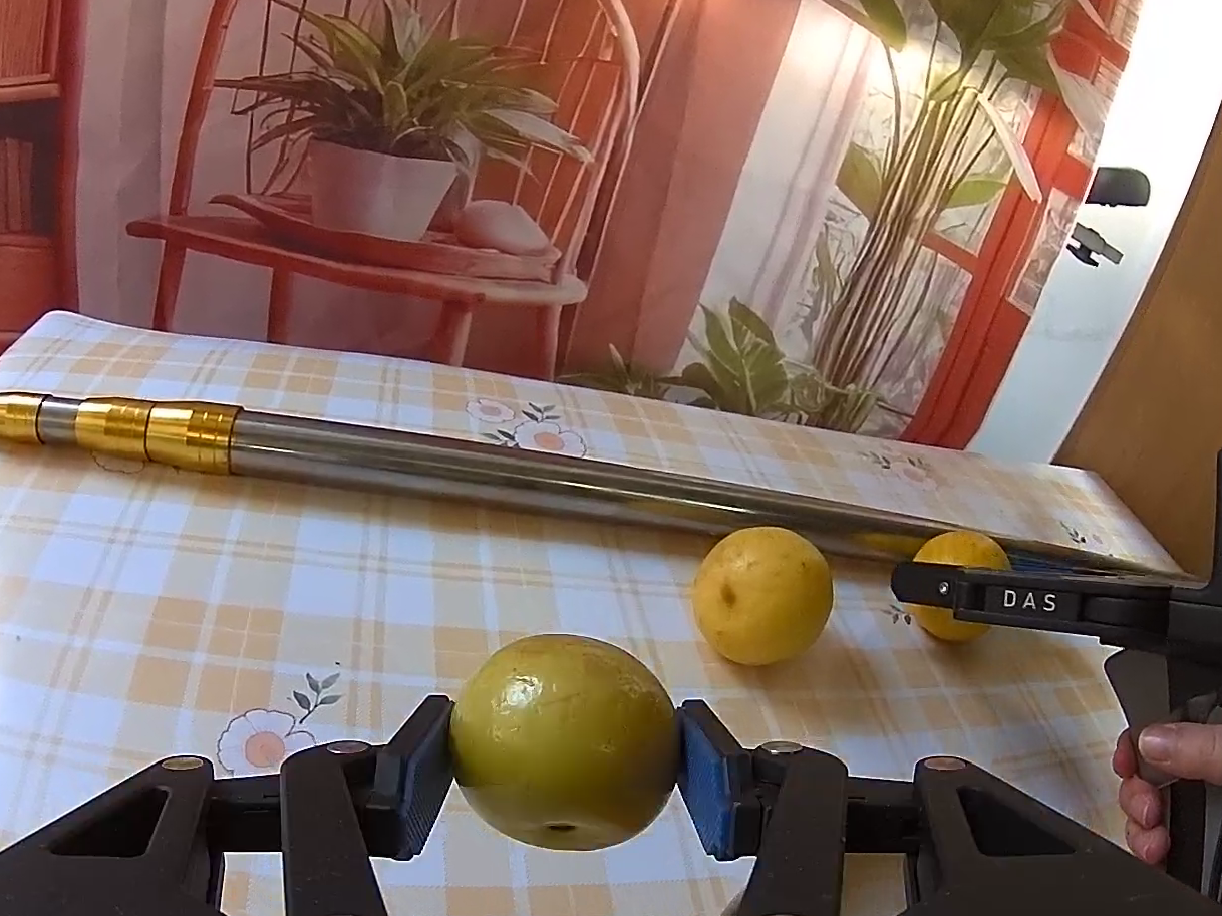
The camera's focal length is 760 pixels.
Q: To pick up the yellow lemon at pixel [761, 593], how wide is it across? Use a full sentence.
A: To fit around the yellow lemon at pixel [761, 593], the fingers should spread 2.2 in.
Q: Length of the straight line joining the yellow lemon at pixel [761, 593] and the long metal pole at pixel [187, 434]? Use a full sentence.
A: The yellow lemon at pixel [761, 593] and the long metal pole at pixel [187, 434] are 9.6 in apart.
